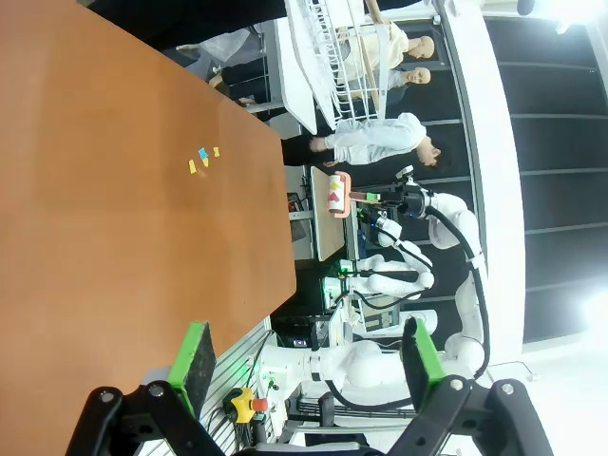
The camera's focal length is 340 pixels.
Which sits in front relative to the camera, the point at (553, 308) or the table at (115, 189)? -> table at (115, 189)
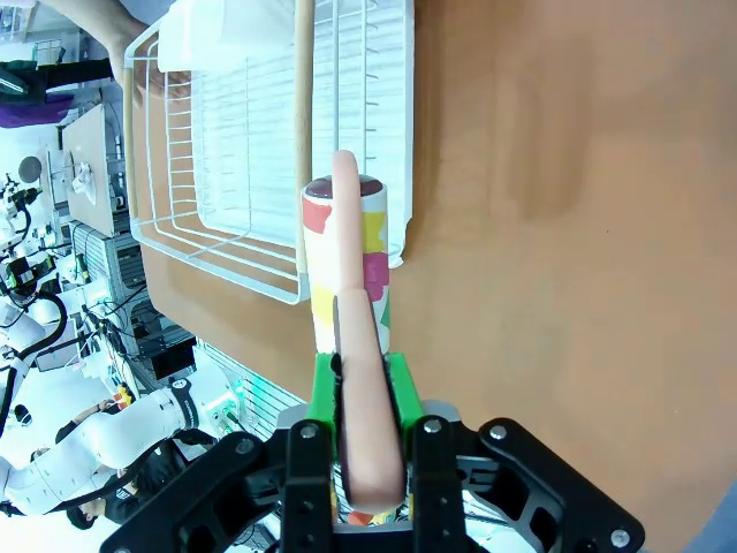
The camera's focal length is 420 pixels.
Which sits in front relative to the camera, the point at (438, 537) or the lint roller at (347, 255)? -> point at (438, 537)
